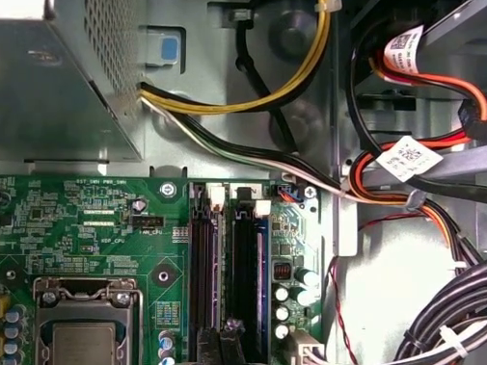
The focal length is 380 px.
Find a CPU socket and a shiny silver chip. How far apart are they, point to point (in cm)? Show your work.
CPU socket: at (90, 324), depth ≈ 18.4 cm
Shiny silver chip: at (83, 346), depth ≈ 18.2 cm
Gap in the image plane ≈ 1.1 cm
Depth gap = 18.4 − 18.2 = 0.2 cm
Total distance = √(gap in the image plane² + depth gap²) = √(1.1² + 0.2²) = 1.1 cm
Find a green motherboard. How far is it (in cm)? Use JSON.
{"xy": [36, 288], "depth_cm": 18.6}
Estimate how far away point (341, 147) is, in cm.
20.6
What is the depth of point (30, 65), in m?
0.07
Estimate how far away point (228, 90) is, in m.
0.21
